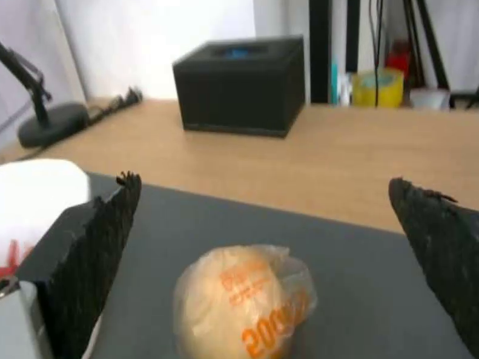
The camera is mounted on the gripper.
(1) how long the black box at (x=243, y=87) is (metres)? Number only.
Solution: 0.233
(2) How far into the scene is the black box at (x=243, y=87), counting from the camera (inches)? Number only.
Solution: 18.5
